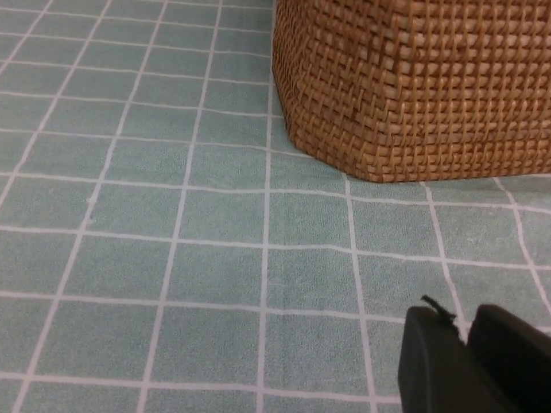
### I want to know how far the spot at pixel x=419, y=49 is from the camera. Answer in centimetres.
about 25.8 centimetres

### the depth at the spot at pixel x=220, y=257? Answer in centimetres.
about 26.3 centimetres

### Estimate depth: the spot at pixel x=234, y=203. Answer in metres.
about 0.292 metres

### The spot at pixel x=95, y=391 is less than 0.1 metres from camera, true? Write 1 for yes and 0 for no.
0

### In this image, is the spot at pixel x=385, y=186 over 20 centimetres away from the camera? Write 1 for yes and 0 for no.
1

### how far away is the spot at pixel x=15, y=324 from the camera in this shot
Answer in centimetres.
about 22.4 centimetres

